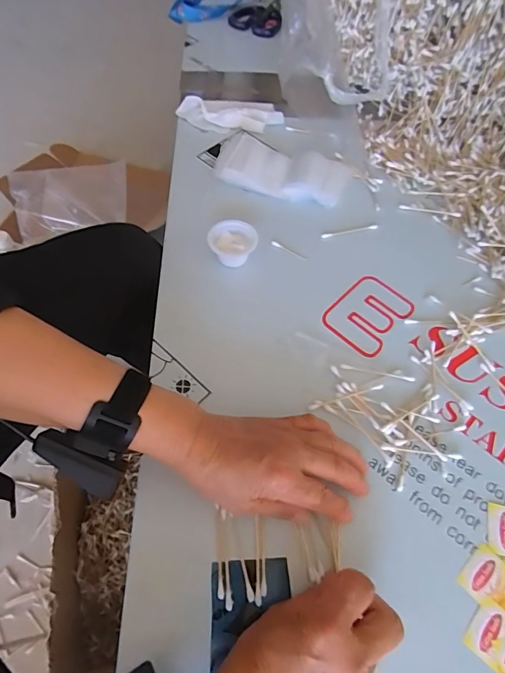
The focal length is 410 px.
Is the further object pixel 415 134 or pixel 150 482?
pixel 415 134

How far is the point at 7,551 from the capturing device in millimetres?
710

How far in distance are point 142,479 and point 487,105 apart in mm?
630

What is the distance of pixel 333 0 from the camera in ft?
1.903

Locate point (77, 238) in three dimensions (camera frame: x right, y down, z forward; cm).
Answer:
(-18.5, -10.4, 43.9)

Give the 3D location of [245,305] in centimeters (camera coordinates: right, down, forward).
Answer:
(-0.8, -3.3, 44.5)

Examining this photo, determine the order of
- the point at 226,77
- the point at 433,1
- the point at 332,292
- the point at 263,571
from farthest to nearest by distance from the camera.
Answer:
the point at 226,77 > the point at 433,1 > the point at 332,292 > the point at 263,571

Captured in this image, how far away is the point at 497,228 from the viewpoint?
0.498 metres

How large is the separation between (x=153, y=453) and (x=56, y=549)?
406 mm

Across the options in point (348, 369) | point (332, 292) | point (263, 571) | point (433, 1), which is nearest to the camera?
point (263, 571)

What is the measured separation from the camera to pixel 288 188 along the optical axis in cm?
51.7

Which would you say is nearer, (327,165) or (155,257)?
(155,257)

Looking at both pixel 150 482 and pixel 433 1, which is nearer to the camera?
pixel 150 482

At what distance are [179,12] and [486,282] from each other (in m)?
0.711

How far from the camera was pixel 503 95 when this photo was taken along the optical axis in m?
0.540

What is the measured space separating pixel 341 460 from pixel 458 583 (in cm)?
13.1

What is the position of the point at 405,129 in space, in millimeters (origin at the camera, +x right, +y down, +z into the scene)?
(216, -293, 584)

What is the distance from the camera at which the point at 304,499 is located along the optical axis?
30.5 centimetres

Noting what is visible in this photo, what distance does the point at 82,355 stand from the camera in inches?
11.75

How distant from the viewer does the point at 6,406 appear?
27.0cm

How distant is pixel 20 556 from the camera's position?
70.8cm

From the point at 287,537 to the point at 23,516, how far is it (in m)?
0.610

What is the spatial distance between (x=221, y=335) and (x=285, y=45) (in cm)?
48.0
